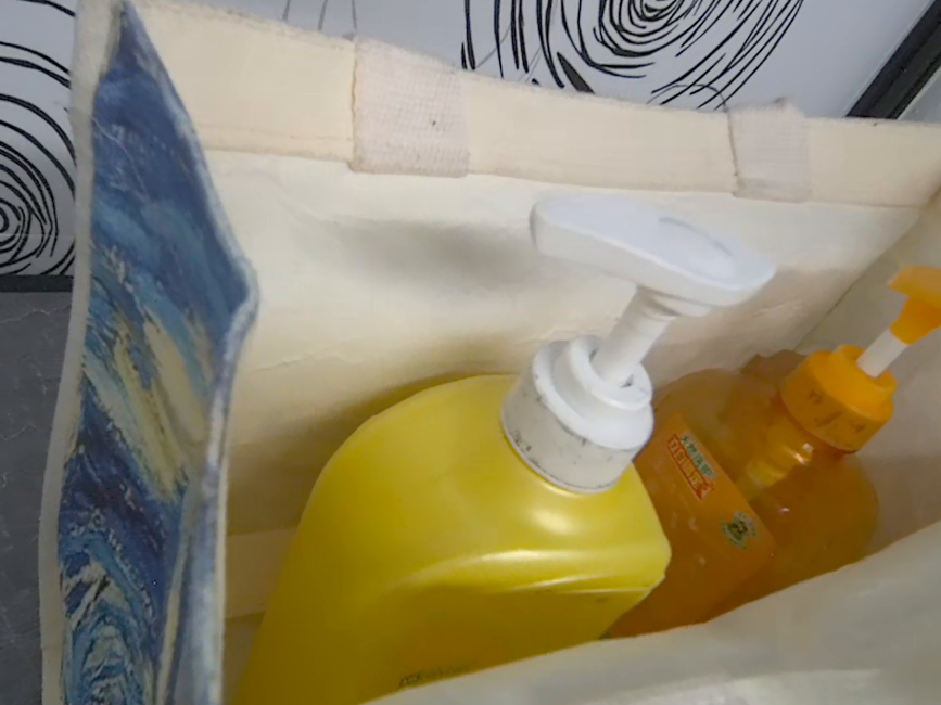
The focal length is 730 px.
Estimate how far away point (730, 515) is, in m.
0.291
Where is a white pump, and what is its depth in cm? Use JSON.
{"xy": [577, 414], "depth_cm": 17.7}
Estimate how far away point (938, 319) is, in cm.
25.1
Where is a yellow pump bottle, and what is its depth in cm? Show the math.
Pixel: (475, 546)
Edges: (343, 445), (663, 572)
Size in the image = √((663 − 343)² + (572 − 445)²) = 344 px
Physical size ≈ 9.6 cm
Depth = focal length × physical size / size in the image = 730 × 9.6 / 344 = 20.4 cm
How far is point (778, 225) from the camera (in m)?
0.275
